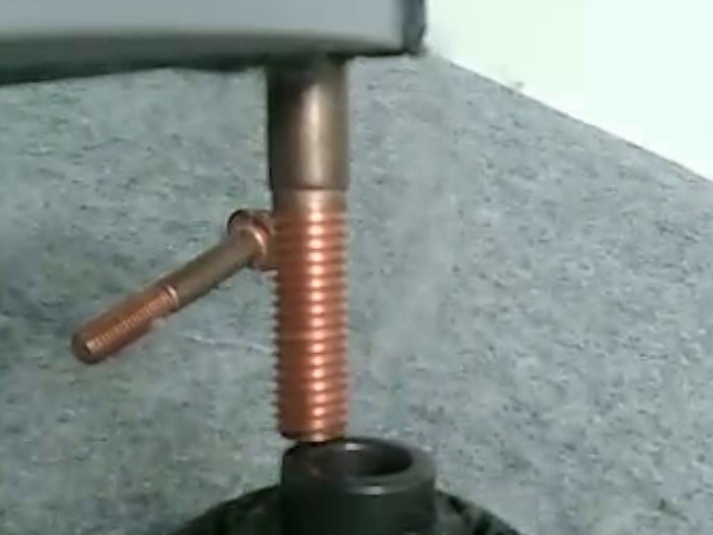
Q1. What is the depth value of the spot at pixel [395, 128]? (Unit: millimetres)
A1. around 390 mm

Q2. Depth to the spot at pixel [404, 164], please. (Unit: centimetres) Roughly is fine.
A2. around 37 cm

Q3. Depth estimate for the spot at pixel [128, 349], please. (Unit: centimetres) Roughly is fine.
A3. around 25 cm

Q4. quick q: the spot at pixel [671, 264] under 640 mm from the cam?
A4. yes

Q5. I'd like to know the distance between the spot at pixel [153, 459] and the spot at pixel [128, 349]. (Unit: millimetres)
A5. around 39 mm

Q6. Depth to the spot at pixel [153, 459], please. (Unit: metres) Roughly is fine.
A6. around 0.22 m

